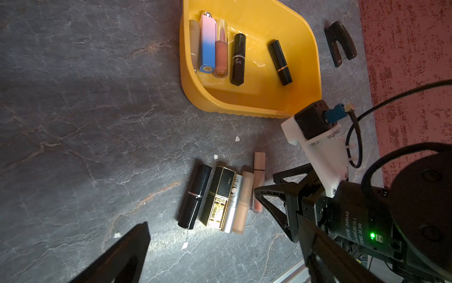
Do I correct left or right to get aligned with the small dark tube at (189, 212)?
left
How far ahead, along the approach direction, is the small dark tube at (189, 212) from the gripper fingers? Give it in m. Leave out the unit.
0.079
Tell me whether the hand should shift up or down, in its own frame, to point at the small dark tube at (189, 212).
down
